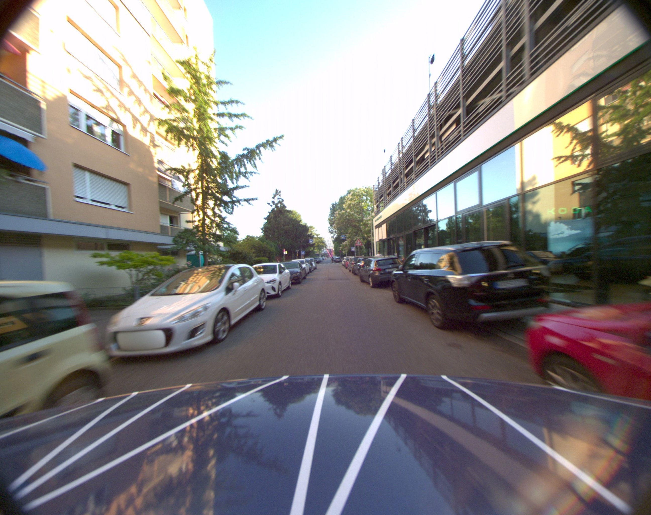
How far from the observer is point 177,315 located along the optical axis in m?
3.94

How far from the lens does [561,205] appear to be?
24.2 meters

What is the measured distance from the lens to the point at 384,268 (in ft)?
34.8

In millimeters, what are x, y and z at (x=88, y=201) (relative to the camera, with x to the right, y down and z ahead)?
(-9616, -2377, 9226)

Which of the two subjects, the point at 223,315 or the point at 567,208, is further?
the point at 567,208

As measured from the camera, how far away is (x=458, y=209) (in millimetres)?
9792

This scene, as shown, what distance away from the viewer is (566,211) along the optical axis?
23649 millimetres

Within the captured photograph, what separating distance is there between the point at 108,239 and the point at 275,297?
7020 mm

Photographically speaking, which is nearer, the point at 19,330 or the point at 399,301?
the point at 19,330

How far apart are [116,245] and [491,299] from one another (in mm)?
13872

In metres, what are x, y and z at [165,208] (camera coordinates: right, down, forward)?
(-11.97, -3.81, 16.94)

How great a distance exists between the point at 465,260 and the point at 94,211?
42.8 feet

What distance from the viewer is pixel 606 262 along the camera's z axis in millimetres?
4671

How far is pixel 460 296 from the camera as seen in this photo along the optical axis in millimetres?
3857

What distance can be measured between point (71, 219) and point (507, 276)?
13328 millimetres

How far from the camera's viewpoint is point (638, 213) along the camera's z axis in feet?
46.1

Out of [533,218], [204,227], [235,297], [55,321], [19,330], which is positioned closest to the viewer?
[19,330]

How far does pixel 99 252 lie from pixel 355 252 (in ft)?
183

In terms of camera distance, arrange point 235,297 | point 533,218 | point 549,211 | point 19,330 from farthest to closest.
1. point 533,218
2. point 549,211
3. point 235,297
4. point 19,330

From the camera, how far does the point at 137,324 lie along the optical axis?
3767 millimetres

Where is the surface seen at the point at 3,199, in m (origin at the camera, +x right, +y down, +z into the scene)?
(-9.04, -1.68, 6.39)

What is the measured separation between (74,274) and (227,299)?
8.16m

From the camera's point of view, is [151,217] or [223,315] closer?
[223,315]
